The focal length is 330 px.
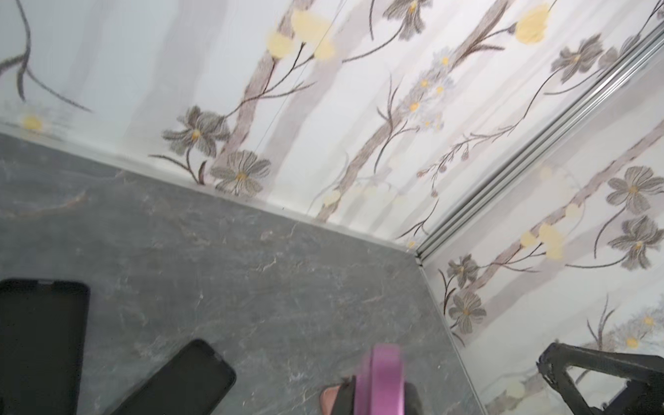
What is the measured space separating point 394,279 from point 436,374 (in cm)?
22.2

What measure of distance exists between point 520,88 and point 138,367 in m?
0.817

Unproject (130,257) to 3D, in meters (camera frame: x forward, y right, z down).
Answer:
(0.479, -0.258, 0.062)

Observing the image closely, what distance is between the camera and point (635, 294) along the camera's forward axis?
587 mm

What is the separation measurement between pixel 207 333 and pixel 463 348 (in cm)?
67.3

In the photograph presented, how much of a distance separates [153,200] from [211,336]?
222 mm

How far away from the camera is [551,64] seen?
66.5 cm

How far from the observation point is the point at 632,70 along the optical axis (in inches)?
26.57

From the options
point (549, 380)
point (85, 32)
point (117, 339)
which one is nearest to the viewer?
point (549, 380)

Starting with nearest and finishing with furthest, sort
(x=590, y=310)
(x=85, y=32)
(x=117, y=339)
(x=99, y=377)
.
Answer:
(x=99, y=377)
(x=117, y=339)
(x=85, y=32)
(x=590, y=310)

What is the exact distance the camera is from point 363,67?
1.933ft

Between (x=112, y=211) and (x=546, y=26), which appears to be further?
(x=546, y=26)

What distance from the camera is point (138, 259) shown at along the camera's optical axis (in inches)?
18.94

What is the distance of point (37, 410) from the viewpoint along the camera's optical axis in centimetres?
33.8

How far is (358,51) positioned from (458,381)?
67.0cm

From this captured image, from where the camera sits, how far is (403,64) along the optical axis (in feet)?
1.972

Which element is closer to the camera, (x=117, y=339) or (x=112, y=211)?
(x=117, y=339)

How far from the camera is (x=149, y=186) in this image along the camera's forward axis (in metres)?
0.569

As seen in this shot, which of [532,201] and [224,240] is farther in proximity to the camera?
[532,201]

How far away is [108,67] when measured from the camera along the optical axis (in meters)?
0.509

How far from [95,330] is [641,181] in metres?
0.958

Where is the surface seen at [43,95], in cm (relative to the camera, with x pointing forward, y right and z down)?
(51.4, -38.4, -14.2)

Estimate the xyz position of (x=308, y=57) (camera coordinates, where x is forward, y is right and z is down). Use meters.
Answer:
(0.557, -0.033, -0.231)
